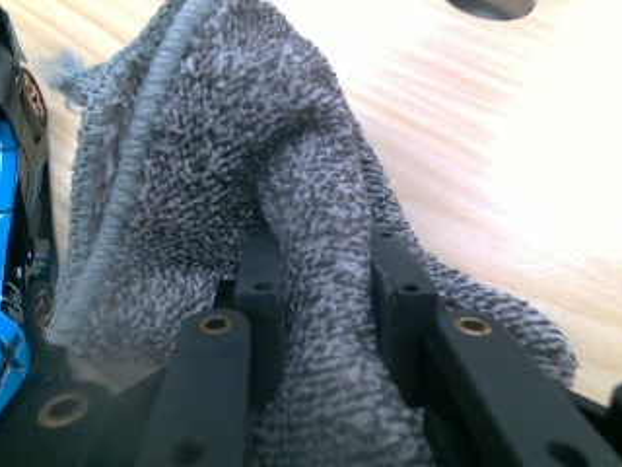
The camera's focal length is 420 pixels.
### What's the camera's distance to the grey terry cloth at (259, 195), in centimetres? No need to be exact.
9 centimetres.

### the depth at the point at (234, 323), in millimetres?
66 millimetres.

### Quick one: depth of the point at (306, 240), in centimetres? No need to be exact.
Close to 8 centimetres.

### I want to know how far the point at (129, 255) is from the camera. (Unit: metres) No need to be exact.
0.08 metres from the camera.

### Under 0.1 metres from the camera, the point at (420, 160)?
no

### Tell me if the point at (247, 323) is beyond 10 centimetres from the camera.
no

